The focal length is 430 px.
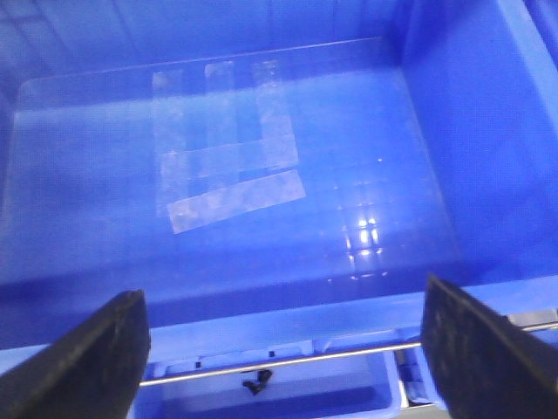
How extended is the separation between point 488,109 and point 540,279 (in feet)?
0.45

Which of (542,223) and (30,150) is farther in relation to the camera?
(30,150)

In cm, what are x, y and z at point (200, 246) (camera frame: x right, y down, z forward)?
(-6.6, 3.7, 34.5)

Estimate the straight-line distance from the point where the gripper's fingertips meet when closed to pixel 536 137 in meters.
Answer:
0.20

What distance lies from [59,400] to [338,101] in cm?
37.6

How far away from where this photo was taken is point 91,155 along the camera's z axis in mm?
395

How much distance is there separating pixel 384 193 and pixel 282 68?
0.17 meters

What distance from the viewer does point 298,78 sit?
1.402 ft

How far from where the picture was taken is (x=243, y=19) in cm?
40.0

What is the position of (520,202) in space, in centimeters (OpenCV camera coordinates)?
(14.5, 0.2, 26.1)

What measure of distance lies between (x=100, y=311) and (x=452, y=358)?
0.272ft

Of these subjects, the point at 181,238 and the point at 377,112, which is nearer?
the point at 181,238

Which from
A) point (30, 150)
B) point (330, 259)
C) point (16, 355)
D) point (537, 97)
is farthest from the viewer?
point (30, 150)

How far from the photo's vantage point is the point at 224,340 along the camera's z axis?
7.19 inches

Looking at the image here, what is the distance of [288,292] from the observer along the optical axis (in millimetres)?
326

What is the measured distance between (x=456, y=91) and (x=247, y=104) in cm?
19.0

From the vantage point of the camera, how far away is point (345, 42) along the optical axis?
440 millimetres

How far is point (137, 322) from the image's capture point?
108mm

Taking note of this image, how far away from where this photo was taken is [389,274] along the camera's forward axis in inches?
13.03

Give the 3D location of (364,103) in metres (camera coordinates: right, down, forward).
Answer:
(0.080, -0.093, 0.412)

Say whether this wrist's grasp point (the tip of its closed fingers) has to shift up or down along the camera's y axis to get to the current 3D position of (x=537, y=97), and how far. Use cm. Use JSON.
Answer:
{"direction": "up", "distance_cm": 8.8}

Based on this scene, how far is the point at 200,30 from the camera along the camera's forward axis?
0.41m

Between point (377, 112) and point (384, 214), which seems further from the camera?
point (377, 112)

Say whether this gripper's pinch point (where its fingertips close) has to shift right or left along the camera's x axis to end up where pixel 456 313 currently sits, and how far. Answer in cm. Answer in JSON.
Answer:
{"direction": "right", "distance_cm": 3.8}

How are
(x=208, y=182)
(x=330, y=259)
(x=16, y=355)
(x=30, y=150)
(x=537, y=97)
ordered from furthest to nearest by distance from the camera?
1. (x=30, y=150)
2. (x=208, y=182)
3. (x=330, y=259)
4. (x=537, y=97)
5. (x=16, y=355)

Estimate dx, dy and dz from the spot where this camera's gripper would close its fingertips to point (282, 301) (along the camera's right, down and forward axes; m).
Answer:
(0.000, 0.045, 0.206)

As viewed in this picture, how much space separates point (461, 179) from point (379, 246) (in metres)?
0.08
